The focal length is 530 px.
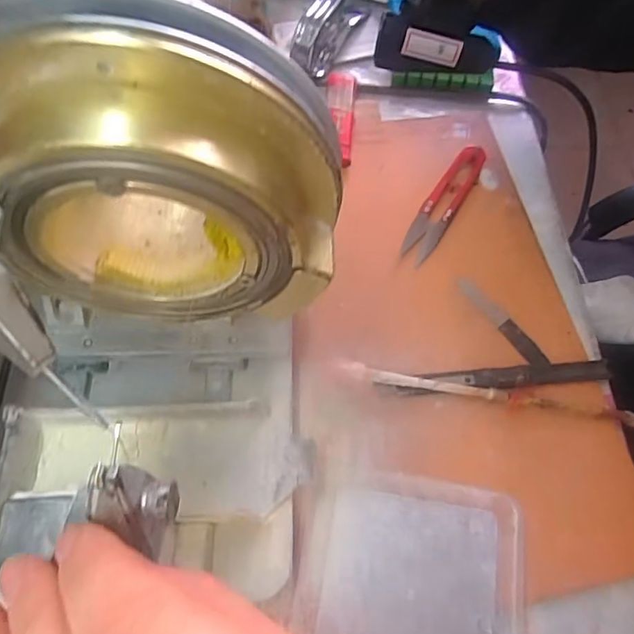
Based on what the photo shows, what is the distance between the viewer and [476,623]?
24.8 cm

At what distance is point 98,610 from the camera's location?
0.355 feet

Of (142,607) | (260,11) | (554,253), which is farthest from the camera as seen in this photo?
(260,11)

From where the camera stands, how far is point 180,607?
104 millimetres

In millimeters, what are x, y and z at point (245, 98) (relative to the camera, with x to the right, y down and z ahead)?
(-19, -58, 142)

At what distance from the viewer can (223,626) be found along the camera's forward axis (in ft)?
0.333

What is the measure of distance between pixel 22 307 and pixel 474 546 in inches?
9.03

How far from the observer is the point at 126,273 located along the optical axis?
19.3 centimetres

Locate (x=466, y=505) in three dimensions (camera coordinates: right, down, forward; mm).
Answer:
(78, 98, 271)

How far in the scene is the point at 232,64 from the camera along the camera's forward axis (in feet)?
0.450

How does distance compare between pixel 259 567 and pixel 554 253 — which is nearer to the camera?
pixel 259 567

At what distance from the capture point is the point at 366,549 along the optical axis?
0.263m

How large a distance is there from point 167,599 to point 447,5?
0.326 metres

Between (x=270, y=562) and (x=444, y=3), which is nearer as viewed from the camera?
(x=270, y=562)

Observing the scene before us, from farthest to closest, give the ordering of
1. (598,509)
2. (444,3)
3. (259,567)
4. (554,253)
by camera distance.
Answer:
1. (554,253)
2. (444,3)
3. (598,509)
4. (259,567)

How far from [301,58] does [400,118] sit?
0.294ft

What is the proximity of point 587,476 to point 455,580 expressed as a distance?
9.3cm

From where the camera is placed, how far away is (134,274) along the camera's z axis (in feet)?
0.636

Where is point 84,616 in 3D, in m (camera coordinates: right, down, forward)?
(-0.046, 0.059, 0.109)

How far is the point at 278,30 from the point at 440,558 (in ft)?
1.339

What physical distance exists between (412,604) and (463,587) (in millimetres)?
26

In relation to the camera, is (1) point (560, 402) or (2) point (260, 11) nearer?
(1) point (560, 402)

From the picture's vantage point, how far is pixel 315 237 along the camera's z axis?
192 mm
